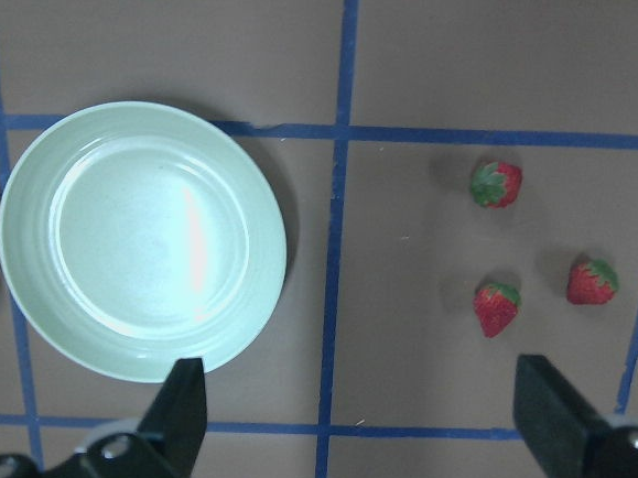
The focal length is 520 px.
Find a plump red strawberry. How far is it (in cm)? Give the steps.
Location: (497, 301)
Endpoints: (479, 321), (513, 287)
Size in the image = √((513 − 479)² + (321 − 287)²) = 48 px
Actual size ≈ 3.4 cm
Depth = focal length × actual size ÷ size in the image = 520 × 3.4 ÷ 48 = 36.8 cm
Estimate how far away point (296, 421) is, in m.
0.42
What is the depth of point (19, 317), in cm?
39.8
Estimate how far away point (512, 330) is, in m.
0.40
